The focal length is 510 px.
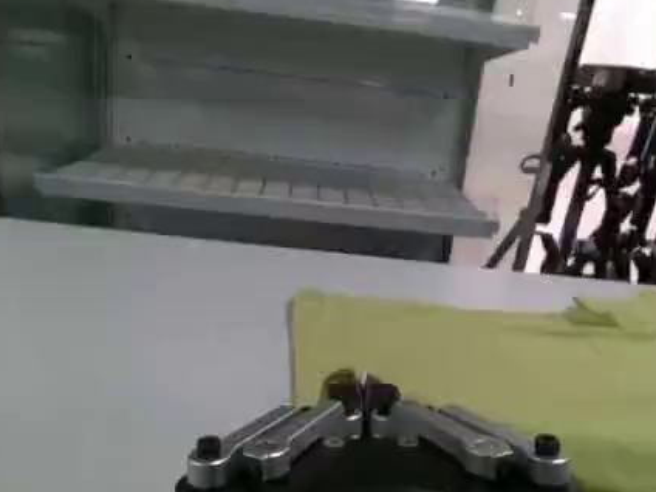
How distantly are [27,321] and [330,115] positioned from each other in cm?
103.6

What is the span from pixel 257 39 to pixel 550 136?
2.372ft

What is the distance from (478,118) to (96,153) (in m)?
0.922

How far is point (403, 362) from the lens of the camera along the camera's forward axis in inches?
14.54

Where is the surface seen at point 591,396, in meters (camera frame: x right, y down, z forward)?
(0.187, 0.107, 0.356)

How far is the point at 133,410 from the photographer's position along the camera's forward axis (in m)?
0.288

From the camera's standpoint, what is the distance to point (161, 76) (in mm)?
1254

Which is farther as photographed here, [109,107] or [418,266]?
[109,107]

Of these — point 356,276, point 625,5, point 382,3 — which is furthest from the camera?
point 625,5

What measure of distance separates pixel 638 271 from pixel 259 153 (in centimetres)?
99.1

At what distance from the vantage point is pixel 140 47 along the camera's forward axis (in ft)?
4.045

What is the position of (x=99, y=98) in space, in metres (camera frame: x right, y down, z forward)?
(-0.553, -0.357, 1.248)

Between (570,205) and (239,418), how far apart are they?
107.0 cm

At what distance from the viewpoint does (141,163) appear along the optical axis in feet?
3.772

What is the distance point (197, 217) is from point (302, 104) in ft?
1.287

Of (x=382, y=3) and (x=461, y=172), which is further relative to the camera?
(x=461, y=172)

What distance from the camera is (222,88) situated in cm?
127.0

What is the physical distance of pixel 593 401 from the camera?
34.9 cm

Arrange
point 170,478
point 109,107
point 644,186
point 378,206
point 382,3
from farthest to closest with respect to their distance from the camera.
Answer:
1. point 109,107
2. point 644,186
3. point 378,206
4. point 382,3
5. point 170,478

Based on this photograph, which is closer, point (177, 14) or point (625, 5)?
point (177, 14)

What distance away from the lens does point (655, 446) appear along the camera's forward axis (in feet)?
0.997

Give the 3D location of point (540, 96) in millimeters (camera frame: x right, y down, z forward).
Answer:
(384, -269, 926)

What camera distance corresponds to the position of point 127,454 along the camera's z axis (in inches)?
10.12
